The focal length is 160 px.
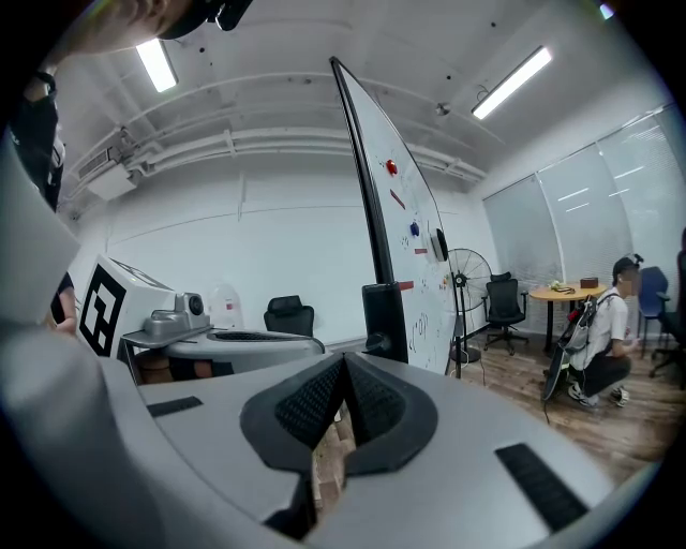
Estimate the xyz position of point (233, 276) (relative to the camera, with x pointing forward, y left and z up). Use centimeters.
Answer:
(161.7, 126.4, -3.6)

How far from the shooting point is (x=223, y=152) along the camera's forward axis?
4.549 feet

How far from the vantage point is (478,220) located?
261.2cm

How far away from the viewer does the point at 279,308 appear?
5.157 ft

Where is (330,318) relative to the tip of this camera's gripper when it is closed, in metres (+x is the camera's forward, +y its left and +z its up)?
(1.686, 0.155, -0.471)

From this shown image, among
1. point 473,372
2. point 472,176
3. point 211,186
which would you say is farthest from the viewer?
point 472,176

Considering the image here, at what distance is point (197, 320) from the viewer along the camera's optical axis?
10.8 centimetres

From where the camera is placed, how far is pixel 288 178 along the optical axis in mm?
1919

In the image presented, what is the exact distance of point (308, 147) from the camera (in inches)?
64.16

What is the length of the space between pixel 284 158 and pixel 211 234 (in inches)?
56.48

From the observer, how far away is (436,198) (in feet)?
8.079

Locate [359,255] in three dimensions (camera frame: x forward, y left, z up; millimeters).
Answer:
(1973, -181, 212)

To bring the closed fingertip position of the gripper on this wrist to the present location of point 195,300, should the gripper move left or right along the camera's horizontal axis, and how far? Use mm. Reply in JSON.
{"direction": "left", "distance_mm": 124}

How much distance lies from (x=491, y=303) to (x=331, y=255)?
2616 mm

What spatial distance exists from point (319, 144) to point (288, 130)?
39.4 centimetres

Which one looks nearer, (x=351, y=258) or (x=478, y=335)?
(x=351, y=258)

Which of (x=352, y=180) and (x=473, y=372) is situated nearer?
(x=473, y=372)

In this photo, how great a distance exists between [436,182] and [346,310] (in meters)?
2.783

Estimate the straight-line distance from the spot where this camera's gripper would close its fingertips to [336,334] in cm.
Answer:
179.8

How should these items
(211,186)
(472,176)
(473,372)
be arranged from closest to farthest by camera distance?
(473,372), (211,186), (472,176)

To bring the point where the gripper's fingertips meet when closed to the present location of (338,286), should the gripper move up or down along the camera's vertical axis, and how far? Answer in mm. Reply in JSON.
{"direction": "down", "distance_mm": 109}

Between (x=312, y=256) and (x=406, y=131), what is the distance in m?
2.717

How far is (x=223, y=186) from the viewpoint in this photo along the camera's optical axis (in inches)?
67.12

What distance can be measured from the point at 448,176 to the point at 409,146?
63.47 inches

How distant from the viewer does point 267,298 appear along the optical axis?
1.672 metres

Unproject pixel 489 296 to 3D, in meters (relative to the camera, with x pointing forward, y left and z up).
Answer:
(2.125, -2.374, -0.388)

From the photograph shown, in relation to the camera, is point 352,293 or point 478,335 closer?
point 352,293
